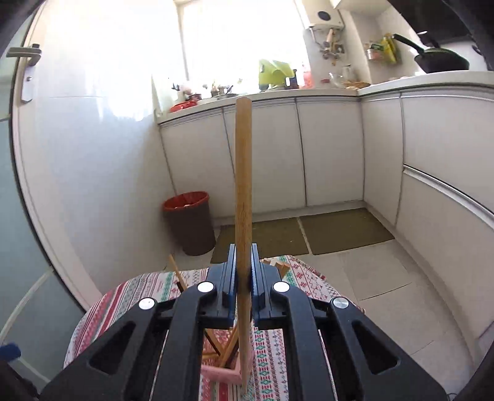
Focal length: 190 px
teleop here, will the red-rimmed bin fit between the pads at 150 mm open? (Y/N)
N
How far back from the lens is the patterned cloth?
315 mm
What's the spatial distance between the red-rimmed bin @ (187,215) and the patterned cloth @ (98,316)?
637 mm
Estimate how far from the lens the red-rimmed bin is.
898 mm
